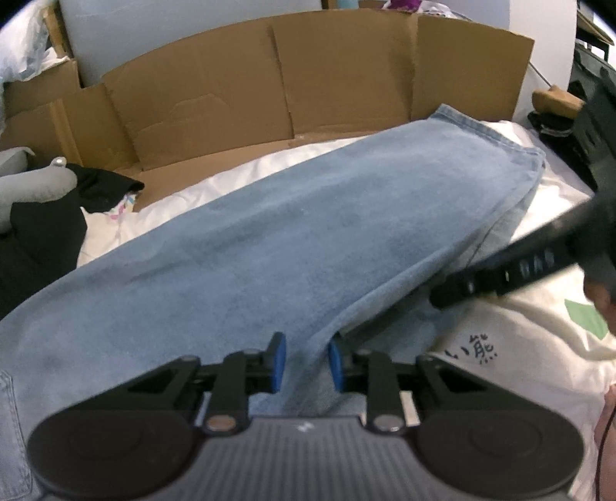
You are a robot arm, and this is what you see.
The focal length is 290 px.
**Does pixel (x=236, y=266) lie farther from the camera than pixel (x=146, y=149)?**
No.

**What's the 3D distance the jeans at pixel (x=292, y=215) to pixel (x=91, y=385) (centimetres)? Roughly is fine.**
Approximately 23 cm.

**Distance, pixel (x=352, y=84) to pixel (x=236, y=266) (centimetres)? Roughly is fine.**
Approximately 34 cm.

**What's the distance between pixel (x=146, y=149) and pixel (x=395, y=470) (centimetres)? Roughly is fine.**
Approximately 61 cm.

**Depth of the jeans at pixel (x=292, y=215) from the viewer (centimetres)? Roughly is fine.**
Approximately 25 cm.

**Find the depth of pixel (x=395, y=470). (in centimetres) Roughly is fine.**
Approximately 4 cm.

